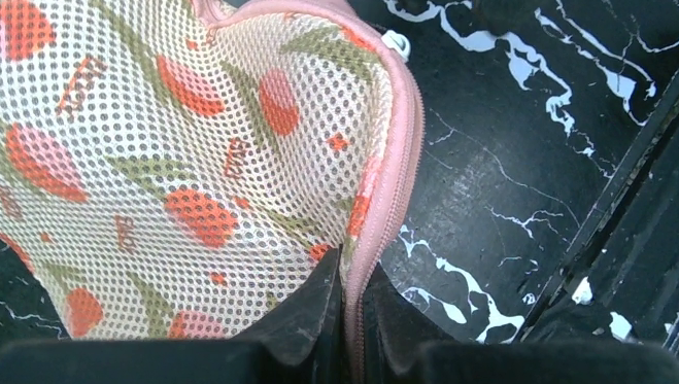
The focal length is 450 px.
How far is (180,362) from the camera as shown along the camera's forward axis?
1.29 inches

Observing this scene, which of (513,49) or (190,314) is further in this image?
(513,49)

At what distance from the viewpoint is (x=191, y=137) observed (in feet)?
0.49

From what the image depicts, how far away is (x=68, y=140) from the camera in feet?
0.46

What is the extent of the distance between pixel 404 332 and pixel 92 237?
12.3 cm

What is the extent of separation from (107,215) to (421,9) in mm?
188

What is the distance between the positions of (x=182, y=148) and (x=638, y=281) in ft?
0.81

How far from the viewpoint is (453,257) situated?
23.0 centimetres

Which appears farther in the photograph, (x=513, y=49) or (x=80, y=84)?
(x=513, y=49)

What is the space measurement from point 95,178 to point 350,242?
86 mm

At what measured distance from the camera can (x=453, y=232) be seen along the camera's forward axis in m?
0.23

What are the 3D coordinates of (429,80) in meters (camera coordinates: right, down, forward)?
(0.049, -0.060, 0.241)

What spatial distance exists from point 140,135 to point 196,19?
65 mm

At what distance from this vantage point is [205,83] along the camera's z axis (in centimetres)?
16.6

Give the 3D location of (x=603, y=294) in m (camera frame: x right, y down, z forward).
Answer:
(0.147, 0.057, 0.238)

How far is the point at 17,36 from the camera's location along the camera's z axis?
141 mm

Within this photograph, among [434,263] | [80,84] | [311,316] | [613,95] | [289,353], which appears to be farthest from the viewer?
[613,95]

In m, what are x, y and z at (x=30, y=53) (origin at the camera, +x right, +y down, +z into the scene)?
(-0.094, -0.042, 0.141)

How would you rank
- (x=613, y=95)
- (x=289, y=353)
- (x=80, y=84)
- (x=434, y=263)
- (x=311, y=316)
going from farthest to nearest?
1. (x=613, y=95)
2. (x=434, y=263)
3. (x=80, y=84)
4. (x=311, y=316)
5. (x=289, y=353)

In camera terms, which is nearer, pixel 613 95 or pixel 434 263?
pixel 434 263

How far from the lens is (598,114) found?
0.25m

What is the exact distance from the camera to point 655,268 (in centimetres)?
24.2

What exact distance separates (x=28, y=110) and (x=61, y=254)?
0.175 feet
